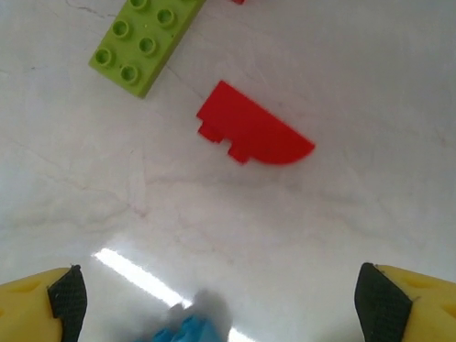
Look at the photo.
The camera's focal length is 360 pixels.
(1) Which way should the gripper drift, left or right, to steer clear of the lime green eight-stud plastic brick near column 150, row 25?
Solution: Right
(2) Swinging the camera left or right would put the lime green eight-stud plastic brick near column 150, row 25 farther from the centre of view. Which is it?
Solution: Right
